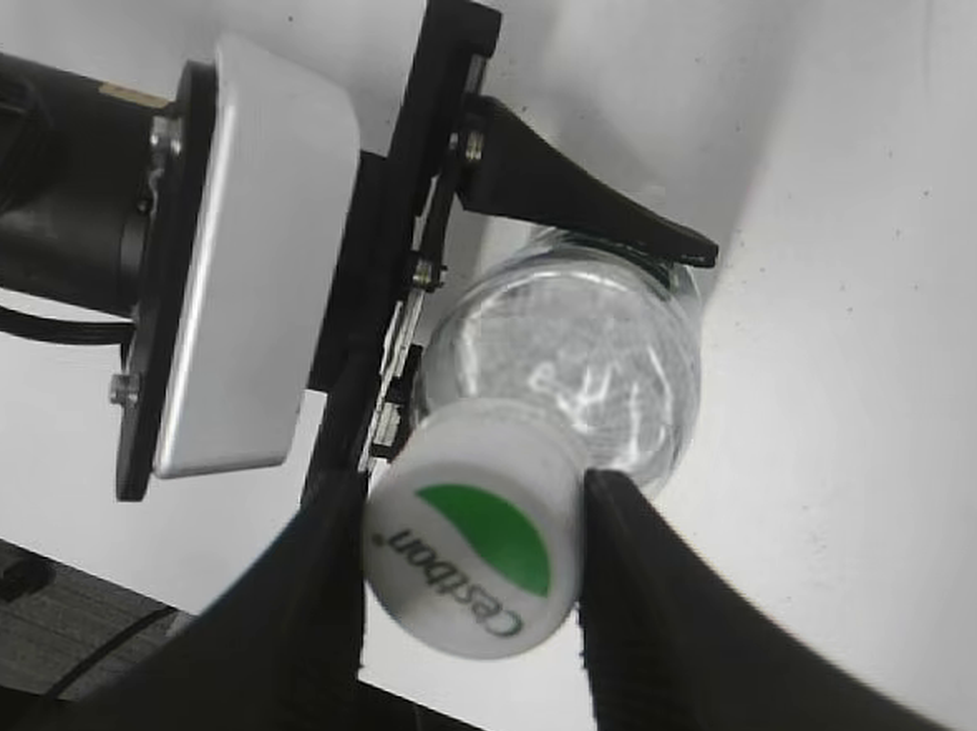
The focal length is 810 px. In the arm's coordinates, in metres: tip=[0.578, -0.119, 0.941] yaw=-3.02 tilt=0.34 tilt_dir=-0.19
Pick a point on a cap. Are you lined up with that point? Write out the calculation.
Cap: at (473, 556)
Going straight down, the gripper lands at: (477, 537)
Offset right in the image: about 0.005 m
Offset up in the image: about 0.006 m, after correcting for the viewing angle (in raw pixels, the point is below the landing spot)
Image right, in the arm's axes = (cos(yaw), sin(yaw)) = (cos(-3.02), sin(-3.02)) = (-0.993, -0.121)
Image up, in the arm's axes = (-sin(yaw), cos(yaw)) = (0.121, -0.993)
Move = offset right * image right + offset up * image up = 0.005 * (-0.993, -0.121) + 0.006 * (0.121, -0.993) = (-0.004, -0.007) m
Goal = tip + move = (0.578, -0.119) + (-0.004, -0.007) = (0.574, -0.126) m
Length of the move = sqrt((-0.004)^2 + (-0.007)^2) = 0.008 m
Lined up (within 0.02 m)? 0.008 < 0.02, so yes
